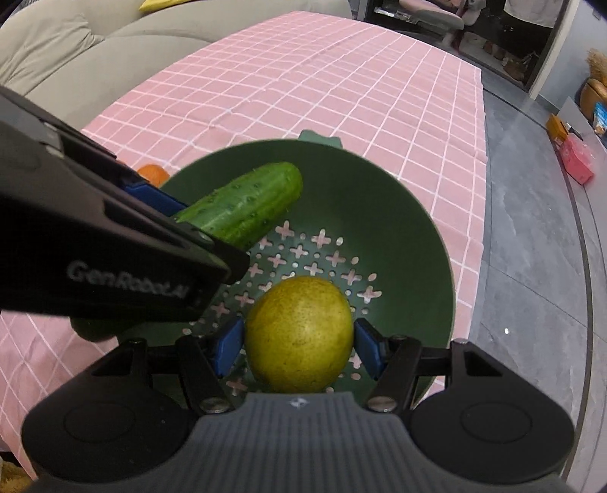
Input: The green colander seen at (x=425, y=235) from the pear seen at (x=299, y=334), distance?
Output: 0.103 meters
Input: Estimate depth: the green colander seen at (x=425, y=235).
Output: 0.166 meters
Input: depth from camera for pixel (x=124, y=385)
Output: 0.057 meters
Input: From the camera, how far is the pear seen at (x=299, y=334)?
Output: 0.118 meters
Input: Which is the more distant of pixel (x=357, y=181) and pixel (x=287, y=353)?
Output: Pixel (x=357, y=181)
Input: Pixel (x=222, y=357) is it farther from camera than pixel (x=238, y=386)? Answer yes or no.
Output: No
